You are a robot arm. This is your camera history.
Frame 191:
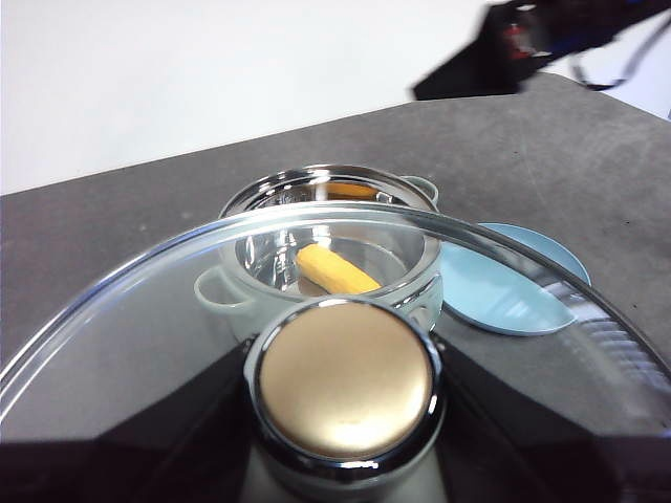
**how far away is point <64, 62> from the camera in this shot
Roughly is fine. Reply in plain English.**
72 cm from the camera.

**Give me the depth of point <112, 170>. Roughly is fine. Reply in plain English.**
About 85 cm.

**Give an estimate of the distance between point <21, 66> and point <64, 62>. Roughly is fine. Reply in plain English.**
Around 6 cm.

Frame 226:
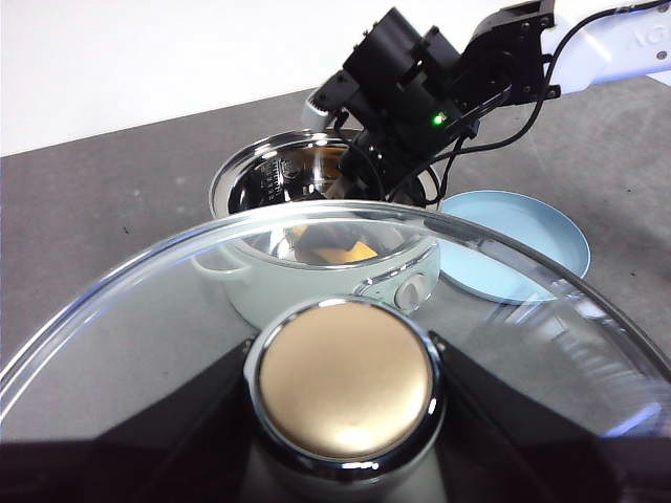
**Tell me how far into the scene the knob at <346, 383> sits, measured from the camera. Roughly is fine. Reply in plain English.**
The depth is 9 cm.

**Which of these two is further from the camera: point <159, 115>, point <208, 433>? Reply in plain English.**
That's point <159, 115>.

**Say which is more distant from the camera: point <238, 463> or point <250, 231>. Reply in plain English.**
The farther one is point <250, 231>.

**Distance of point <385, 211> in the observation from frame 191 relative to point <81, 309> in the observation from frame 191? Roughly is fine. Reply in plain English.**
roughly 12 cm

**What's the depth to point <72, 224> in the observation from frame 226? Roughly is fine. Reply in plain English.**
It's roughly 65 cm from the lens.

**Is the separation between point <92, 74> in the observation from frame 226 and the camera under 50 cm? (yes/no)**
No.

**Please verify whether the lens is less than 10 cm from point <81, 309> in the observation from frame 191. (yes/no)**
No.

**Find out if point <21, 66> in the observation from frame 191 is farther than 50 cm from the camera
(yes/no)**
Yes.

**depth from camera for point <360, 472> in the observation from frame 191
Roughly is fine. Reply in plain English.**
I'd say 8 cm.

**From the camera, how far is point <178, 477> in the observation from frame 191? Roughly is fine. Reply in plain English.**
Approximately 8 cm.

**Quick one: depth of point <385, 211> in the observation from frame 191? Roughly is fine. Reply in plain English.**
Looks like 20 cm.

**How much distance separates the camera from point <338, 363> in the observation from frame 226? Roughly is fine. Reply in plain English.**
The camera is 9 cm from point <338, 363> in the observation from frame 226.

